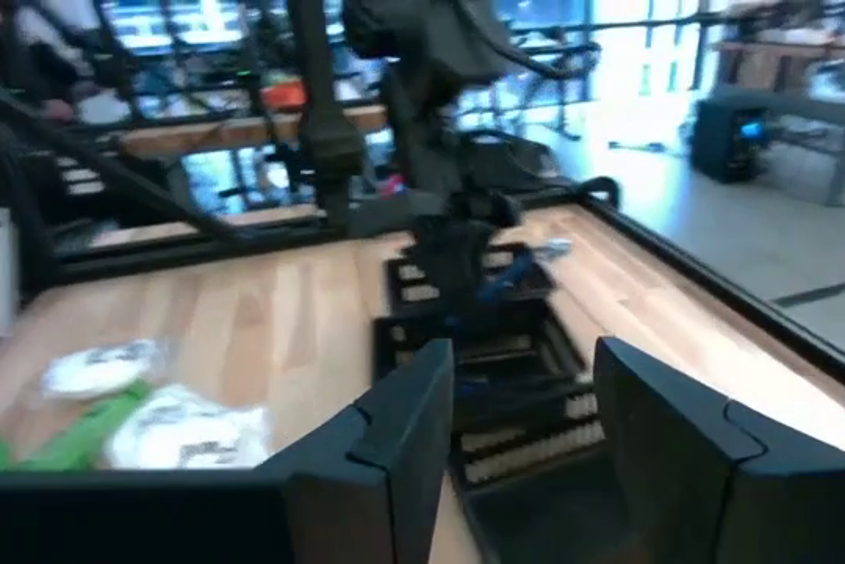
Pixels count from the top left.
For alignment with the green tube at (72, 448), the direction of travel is left.
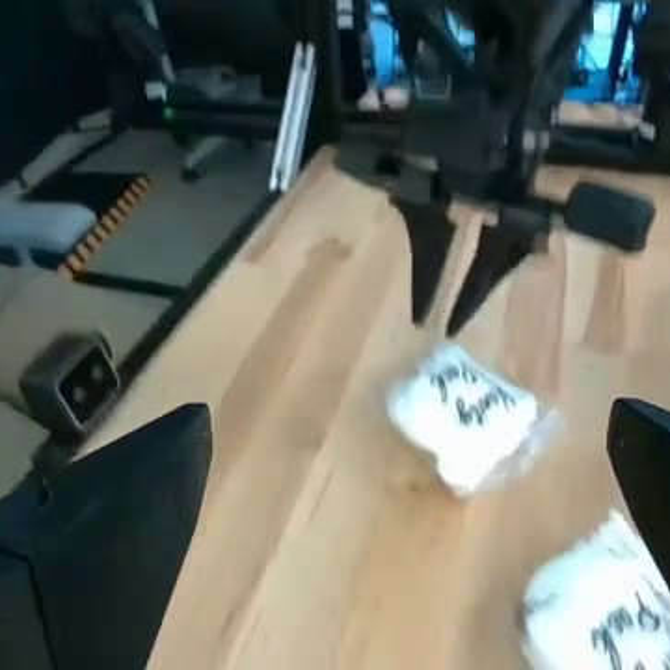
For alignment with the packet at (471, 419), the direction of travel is right.
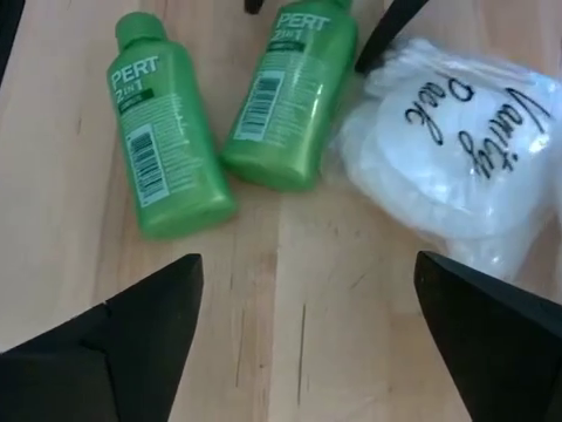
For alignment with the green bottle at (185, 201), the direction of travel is left.
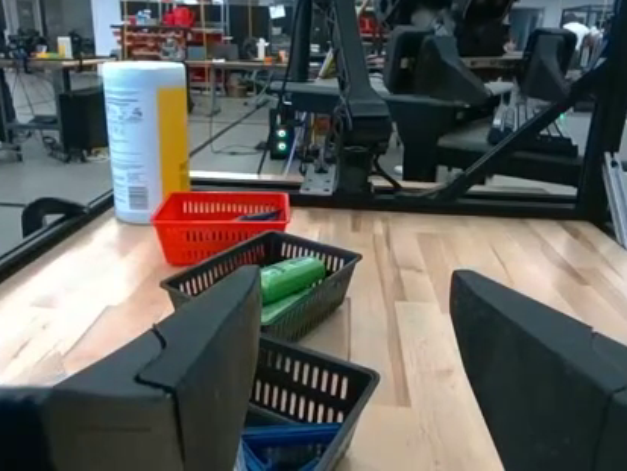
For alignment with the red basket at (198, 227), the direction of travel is left.
